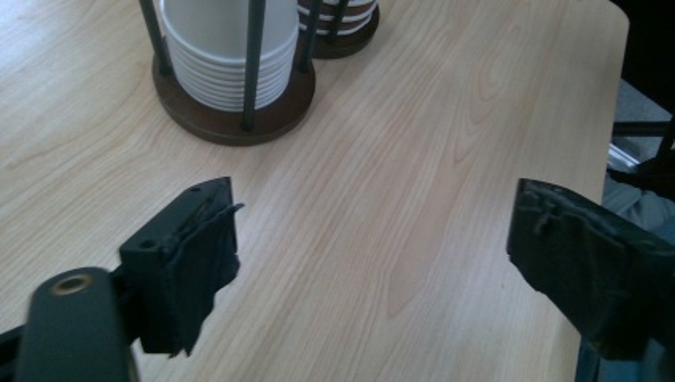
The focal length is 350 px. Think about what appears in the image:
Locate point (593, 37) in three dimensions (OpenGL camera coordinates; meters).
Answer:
(0.289, 0.171, -0.383)

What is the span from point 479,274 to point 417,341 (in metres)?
0.064

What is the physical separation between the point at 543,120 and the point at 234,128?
0.267 metres

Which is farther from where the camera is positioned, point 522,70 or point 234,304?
point 522,70

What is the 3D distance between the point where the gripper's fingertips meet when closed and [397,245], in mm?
118

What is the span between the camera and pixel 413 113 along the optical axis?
27.1 cm

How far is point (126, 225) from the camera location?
0.617 ft

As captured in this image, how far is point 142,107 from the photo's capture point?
0.218 metres

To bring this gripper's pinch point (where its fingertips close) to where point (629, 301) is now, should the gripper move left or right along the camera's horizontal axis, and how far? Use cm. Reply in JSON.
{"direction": "right", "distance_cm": 4.5}

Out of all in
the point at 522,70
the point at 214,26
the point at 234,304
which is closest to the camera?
the point at 214,26

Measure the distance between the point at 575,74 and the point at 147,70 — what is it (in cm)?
39.0

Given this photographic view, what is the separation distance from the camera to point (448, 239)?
0.234 metres

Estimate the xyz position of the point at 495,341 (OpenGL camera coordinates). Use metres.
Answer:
(0.100, -0.094, -0.213)

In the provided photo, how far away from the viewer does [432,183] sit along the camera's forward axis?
24.9 cm

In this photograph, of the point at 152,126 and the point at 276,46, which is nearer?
the point at 276,46

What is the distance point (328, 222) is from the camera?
0.714ft

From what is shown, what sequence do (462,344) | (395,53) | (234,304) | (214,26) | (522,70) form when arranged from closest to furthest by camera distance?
1. (214,26)
2. (234,304)
3. (462,344)
4. (395,53)
5. (522,70)

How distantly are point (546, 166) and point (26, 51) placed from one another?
0.381 m

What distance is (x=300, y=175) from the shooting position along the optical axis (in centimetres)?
22.6

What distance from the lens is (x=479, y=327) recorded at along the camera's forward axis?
215 millimetres

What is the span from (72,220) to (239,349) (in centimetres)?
11.2

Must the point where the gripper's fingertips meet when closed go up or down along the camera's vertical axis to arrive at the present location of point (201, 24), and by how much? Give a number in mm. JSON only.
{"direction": "up", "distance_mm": 86}

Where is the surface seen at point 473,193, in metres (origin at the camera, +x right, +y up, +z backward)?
(0.102, -0.002, -0.255)

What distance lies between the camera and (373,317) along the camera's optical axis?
0.659 feet

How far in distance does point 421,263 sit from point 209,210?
17.0cm

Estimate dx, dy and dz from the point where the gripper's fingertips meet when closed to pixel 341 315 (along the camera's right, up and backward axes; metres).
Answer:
(-0.007, -0.065, -0.084)

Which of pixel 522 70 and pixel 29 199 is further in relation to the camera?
pixel 522 70
